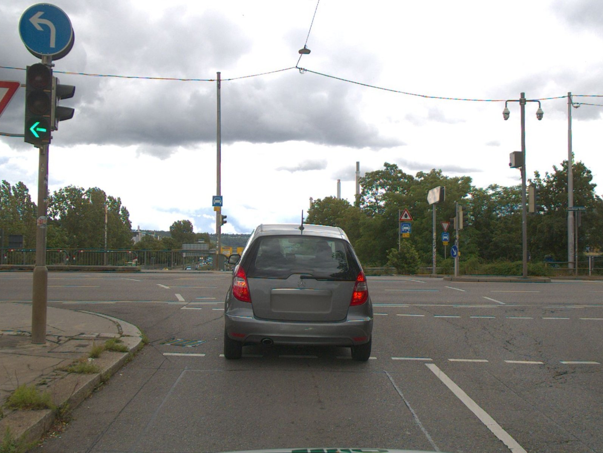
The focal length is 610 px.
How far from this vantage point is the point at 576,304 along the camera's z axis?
13.7 m

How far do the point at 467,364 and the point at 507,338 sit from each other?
90.3 inches

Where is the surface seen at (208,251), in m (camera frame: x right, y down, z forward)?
(-5.36, 1.40, 35.02)

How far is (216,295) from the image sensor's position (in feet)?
46.8

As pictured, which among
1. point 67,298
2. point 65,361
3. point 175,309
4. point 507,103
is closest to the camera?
point 65,361

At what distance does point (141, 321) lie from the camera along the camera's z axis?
31.9 feet

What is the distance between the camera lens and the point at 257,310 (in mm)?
6515

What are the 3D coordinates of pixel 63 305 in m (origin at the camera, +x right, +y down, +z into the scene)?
(-4.54, 1.43, 11.68)

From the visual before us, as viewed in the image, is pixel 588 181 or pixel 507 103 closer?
pixel 507 103

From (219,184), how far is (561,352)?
31.6m

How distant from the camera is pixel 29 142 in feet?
22.9

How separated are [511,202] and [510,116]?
3040 cm

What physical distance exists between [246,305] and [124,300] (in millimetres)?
6864

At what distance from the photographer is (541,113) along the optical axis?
21.4 meters

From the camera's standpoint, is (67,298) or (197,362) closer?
(197,362)

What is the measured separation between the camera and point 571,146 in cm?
3989

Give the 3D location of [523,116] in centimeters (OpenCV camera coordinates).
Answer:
(788, -374, 2150)

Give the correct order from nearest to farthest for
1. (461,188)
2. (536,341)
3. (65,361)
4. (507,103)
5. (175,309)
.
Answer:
1. (65,361)
2. (536,341)
3. (175,309)
4. (507,103)
5. (461,188)

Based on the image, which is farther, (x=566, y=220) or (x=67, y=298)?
(x=566, y=220)

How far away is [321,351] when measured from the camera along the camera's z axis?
6.47 metres

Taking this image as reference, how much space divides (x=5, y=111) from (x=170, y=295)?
24.2 feet

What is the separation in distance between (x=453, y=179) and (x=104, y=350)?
1789 inches

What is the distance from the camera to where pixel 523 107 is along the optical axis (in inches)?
847
